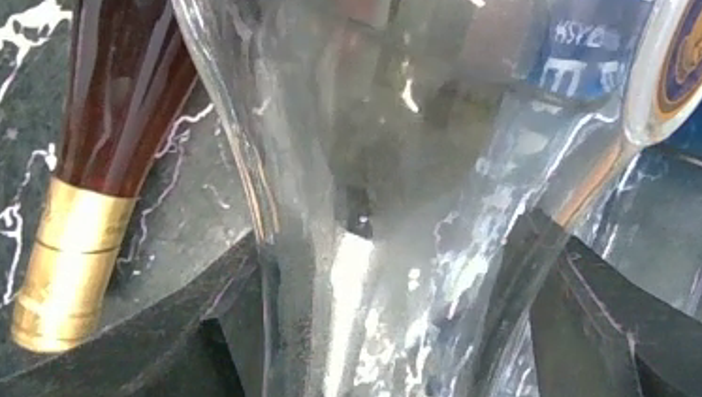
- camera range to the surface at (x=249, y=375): 0.108 metres.
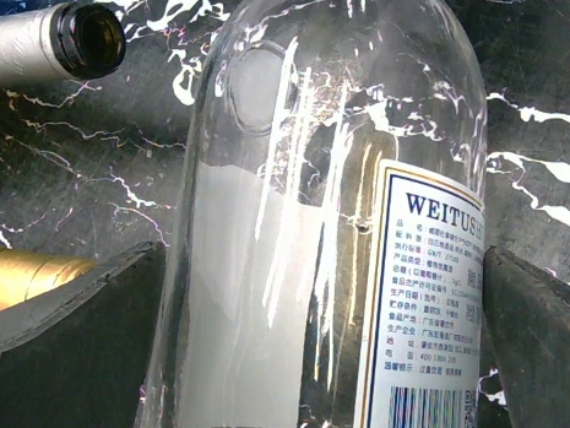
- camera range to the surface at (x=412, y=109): 0.124 metres.
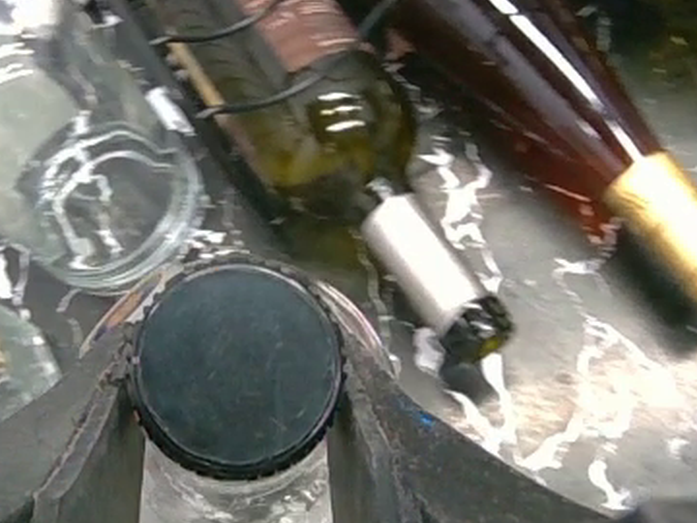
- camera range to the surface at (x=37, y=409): 0.100 metres.
